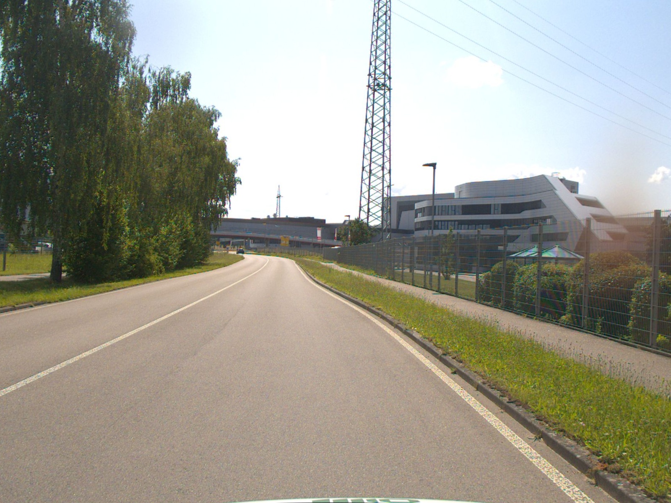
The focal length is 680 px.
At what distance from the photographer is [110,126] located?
90.9ft

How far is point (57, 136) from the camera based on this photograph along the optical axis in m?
25.0

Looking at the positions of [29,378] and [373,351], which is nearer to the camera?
[29,378]

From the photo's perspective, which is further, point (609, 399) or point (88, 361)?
point (88, 361)

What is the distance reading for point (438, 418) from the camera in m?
6.32

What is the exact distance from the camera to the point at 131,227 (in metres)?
35.2

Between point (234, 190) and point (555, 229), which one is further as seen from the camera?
point (234, 190)

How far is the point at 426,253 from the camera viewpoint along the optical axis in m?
28.1

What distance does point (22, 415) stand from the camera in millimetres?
6357

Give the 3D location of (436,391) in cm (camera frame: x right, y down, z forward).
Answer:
(111, 147, 748)

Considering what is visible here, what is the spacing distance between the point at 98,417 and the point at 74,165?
2153 cm

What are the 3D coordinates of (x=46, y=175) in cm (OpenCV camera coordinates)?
(-1140, -287, 2662)

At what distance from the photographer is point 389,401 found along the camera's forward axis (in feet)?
22.7

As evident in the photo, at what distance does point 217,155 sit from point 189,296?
36.4 meters

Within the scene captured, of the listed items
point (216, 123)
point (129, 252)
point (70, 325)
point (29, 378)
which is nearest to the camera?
point (29, 378)

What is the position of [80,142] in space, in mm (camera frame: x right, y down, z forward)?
(-10646, -4353, 28170)

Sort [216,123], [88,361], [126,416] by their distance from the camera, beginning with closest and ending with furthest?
1. [126,416]
2. [88,361]
3. [216,123]

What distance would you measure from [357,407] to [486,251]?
1392 cm

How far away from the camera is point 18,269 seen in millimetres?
37090

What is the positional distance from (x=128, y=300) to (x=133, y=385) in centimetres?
1291

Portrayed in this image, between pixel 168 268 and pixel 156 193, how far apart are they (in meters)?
4.38

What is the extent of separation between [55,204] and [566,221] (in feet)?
70.2

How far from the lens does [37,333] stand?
488 inches
